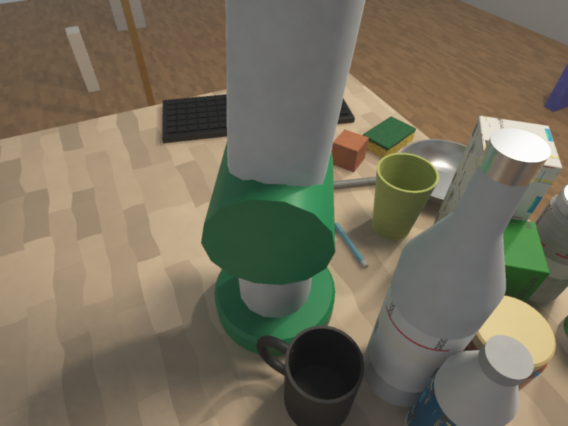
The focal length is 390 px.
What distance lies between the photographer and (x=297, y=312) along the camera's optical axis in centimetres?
43.7

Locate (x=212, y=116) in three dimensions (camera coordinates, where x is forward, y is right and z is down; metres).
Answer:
(0.739, -0.134, -0.182)

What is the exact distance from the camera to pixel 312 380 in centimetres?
41.6

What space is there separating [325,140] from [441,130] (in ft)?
7.450

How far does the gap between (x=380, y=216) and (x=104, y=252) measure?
379 mm

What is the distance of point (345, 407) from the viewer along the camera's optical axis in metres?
0.344

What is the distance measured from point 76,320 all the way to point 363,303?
13.58 inches

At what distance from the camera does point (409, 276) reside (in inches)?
11.24

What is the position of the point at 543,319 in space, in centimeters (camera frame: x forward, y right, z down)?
(34.8, 22.9, 9.4)

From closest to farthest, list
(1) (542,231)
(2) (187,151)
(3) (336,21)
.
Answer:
(3) (336,21) < (1) (542,231) < (2) (187,151)

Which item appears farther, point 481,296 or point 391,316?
point 391,316

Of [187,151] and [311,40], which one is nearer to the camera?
[311,40]

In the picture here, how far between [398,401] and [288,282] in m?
0.175

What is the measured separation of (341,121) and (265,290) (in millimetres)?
452

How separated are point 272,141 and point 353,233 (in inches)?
12.94

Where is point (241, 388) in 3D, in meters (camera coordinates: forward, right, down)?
(0.414, -0.045, 0.184)

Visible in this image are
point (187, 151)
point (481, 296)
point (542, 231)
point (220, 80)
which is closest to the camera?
point (481, 296)

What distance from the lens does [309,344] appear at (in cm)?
38.9

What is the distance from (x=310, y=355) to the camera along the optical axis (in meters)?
0.408

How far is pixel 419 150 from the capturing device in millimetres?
661

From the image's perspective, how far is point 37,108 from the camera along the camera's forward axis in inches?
95.94

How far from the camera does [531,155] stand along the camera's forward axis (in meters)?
0.205
